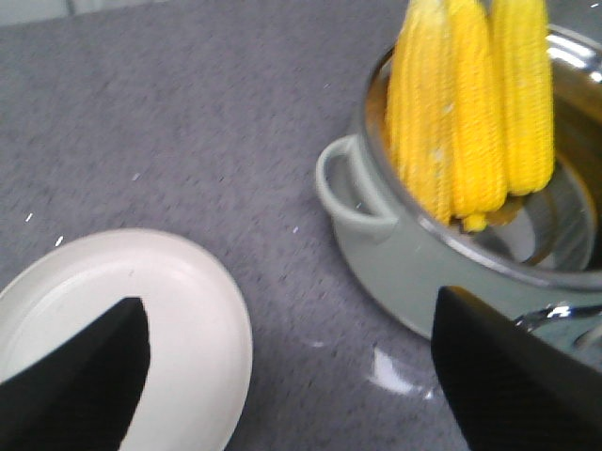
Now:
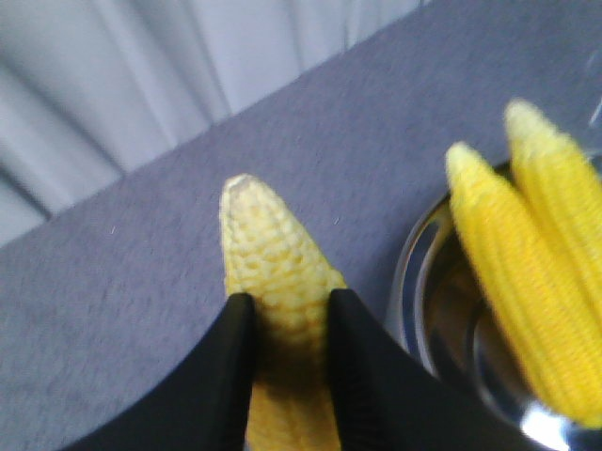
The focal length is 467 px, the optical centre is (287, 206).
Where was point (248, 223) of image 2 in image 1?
out of view
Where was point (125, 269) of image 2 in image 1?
[129, 74]
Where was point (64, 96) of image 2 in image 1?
out of view
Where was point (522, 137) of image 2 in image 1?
out of view
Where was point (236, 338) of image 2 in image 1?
on the gripper
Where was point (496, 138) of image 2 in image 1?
hidden
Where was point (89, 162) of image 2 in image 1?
out of view
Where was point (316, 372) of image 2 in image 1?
moved
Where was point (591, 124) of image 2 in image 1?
hidden
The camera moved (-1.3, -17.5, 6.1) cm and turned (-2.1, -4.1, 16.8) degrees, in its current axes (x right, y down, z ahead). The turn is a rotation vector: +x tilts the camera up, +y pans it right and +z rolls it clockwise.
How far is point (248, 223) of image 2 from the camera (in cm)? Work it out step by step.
Same point in image 1: out of view, so can't triangulate
Depth by eye ≈ 11.7 cm
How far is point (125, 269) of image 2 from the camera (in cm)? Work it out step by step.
Same point in image 1: (129, 74)
Lens distortion: small
Without the rotation = (129, 74) rotated by (2.1, 4.1, -16.8) degrees = (131, 105)
Disparity in y = 105 - 269 = -164 px
Pixels from centre = 105 - 206 = -101 px
Depth = (focal length · move down - pixels from centre · move ahead) / disparity = (467 · (-17.5) - (-101) · 6.1) / (-164) = (-8172.5 - (-616.1)) / (-164) = -7556.4 / (-164) = 46.1 cm
